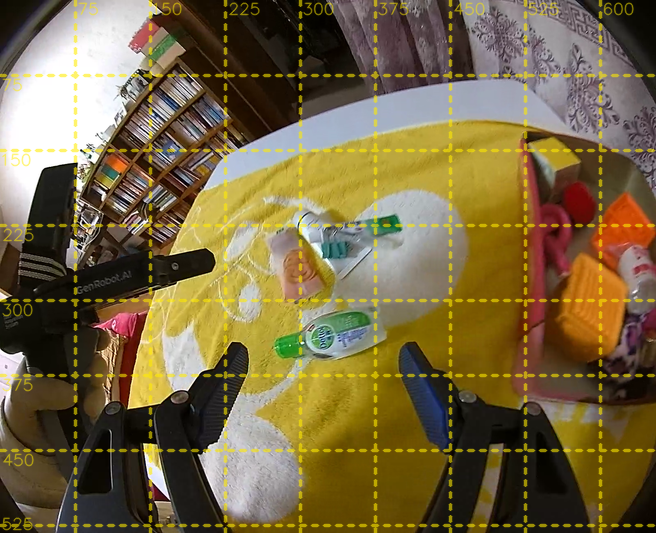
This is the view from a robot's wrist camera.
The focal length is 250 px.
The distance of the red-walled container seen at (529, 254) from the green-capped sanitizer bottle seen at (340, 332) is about 17.3cm.
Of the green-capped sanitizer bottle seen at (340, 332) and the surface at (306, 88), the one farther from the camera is the surface at (306, 88).
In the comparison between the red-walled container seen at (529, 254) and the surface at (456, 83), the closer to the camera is the red-walled container seen at (529, 254).
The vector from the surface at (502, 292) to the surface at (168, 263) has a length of 25.5cm.
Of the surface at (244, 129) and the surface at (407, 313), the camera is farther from the surface at (244, 129).
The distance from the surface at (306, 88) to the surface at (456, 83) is 261.3cm.
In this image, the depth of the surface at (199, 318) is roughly 33.8cm.
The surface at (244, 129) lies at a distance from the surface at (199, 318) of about 130.8cm.
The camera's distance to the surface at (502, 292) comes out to 17.4cm.
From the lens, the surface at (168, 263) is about 14.1cm away.
